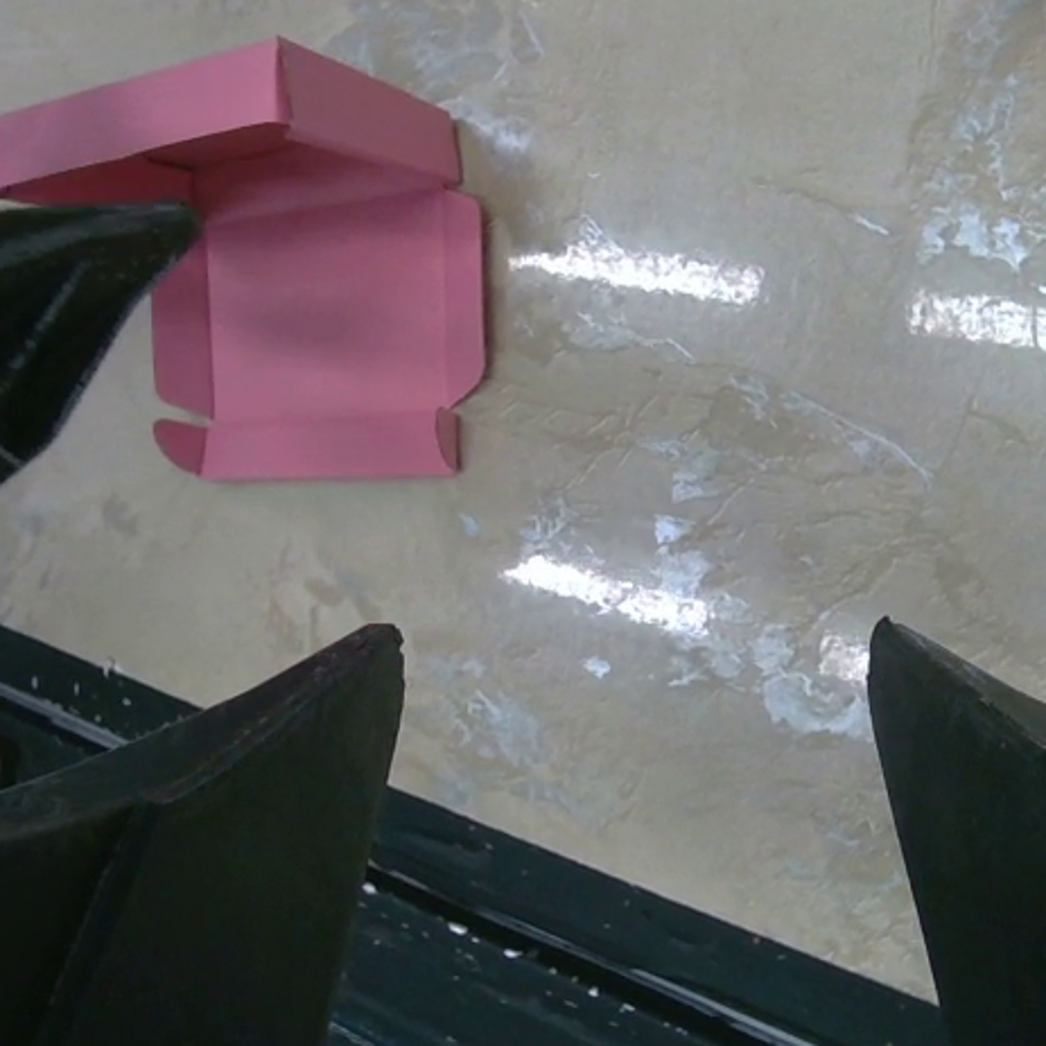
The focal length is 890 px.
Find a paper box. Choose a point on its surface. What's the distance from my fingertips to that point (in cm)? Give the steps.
Where the fingertips would meet: at (630, 636), depth: about 14.9 cm
Paper box: at (321, 317), depth: about 34.0 cm
Ahead = object depth - fingertip depth = 34.0 - 14.9 = 19.1 cm
Right of the fingertips: about -12.0 cm
Down from the fingertips: about -9.9 cm
Total distance = sqrt(ahead^2 + right^2 + down^2) = sqrt(19.1^2 + (-12.0)^2 + (-9.9)^2) = 24.6 cm
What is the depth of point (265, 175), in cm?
33.6
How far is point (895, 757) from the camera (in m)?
0.129
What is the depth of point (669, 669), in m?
0.295
